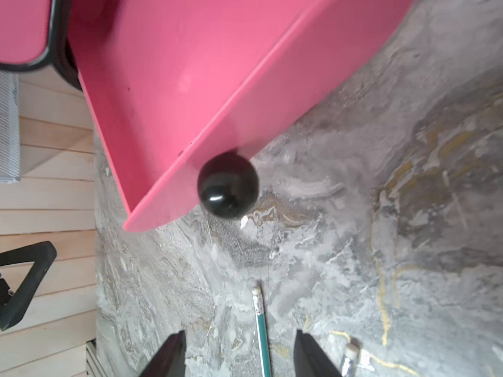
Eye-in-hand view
how do i move the hand so it points straight at the round black knob at (227, 176), left/right and up/down
[A] left 7 millimetres / up 52 millimetres
[B] left 7 millimetres / down 52 millimetres
[A] left 7 millimetres / up 52 millimetres
How far past the fingertips, in the pointing direction, is the round black knob at (227, 176)?
[A] 23 millimetres
[B] 38 millimetres
[C] 63 millimetres
[D] 14 millimetres
[B] 38 millimetres
